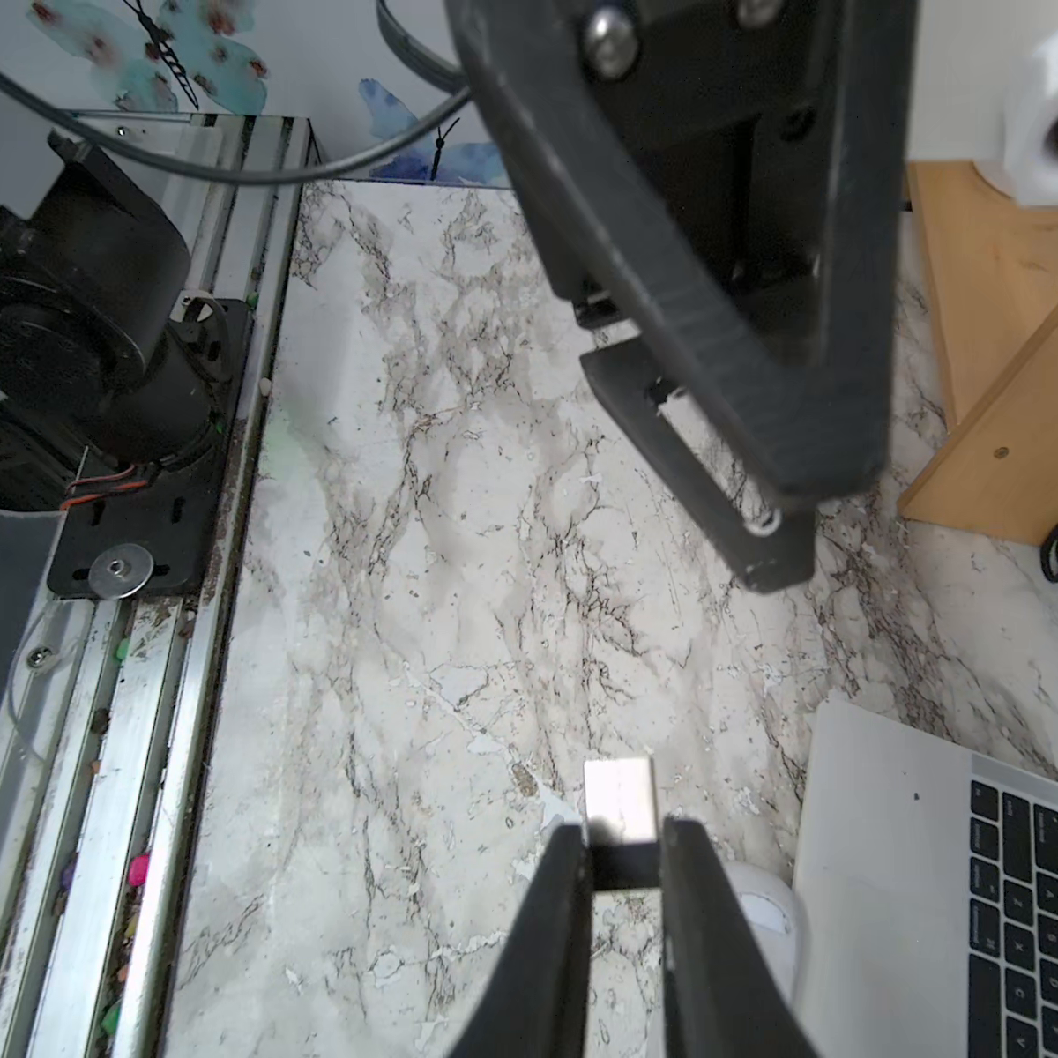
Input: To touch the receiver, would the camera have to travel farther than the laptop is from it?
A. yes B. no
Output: B
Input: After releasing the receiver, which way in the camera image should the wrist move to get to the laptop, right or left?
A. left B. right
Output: B
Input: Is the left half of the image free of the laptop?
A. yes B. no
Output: A
